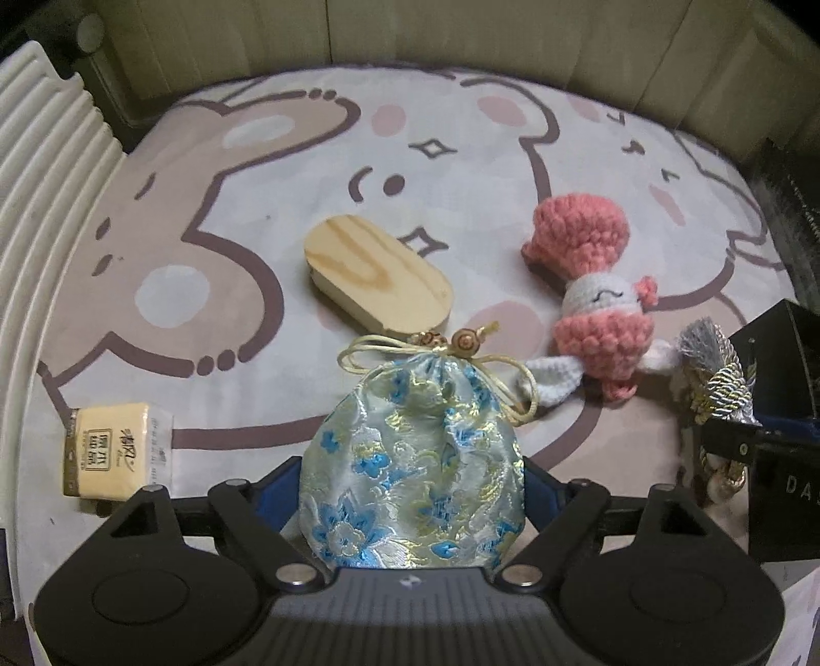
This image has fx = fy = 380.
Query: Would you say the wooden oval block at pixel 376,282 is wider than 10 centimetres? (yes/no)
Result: no
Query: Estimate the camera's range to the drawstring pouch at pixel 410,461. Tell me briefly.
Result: Depth: 13 centimetres.
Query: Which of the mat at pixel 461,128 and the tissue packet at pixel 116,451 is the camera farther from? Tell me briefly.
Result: The mat is the farther one.
